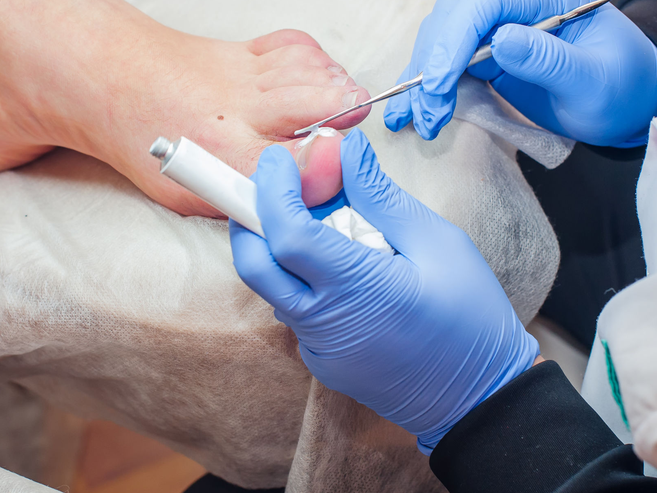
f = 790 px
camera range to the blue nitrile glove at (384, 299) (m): 0.286
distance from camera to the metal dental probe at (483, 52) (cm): 32.9
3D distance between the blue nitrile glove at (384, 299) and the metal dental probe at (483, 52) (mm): 115
